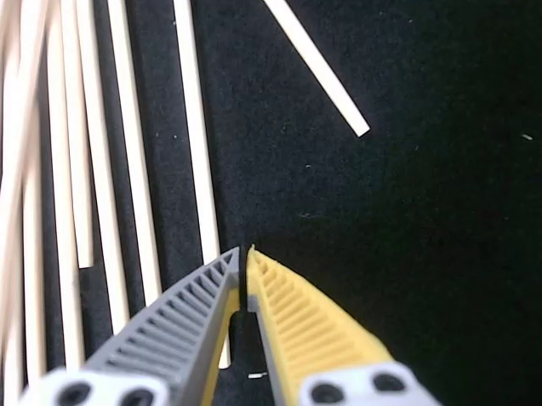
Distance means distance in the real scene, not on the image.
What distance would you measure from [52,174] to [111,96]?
1.47 inches

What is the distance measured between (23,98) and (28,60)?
1.5 cm

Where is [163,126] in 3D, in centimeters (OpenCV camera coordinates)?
(-4.0, -2.9, 14.5)

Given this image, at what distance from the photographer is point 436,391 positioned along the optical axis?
0.136 m

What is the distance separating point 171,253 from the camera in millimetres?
144

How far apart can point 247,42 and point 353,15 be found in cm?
4.0

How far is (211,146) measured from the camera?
0.144m

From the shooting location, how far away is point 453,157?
0.454 feet

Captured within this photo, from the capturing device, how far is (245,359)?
142 mm

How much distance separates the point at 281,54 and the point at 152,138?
0.188 ft

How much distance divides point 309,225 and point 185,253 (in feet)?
0.154

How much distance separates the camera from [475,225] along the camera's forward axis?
137 millimetres

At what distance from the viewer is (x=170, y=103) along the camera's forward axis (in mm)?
145

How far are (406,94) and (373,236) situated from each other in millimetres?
52

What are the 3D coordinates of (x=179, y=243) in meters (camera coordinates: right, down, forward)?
(-0.034, 0.015, 0.144)

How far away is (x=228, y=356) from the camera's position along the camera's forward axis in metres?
0.141

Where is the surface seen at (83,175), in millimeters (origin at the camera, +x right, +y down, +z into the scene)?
(-71, -10, 145)

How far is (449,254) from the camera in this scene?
137 millimetres
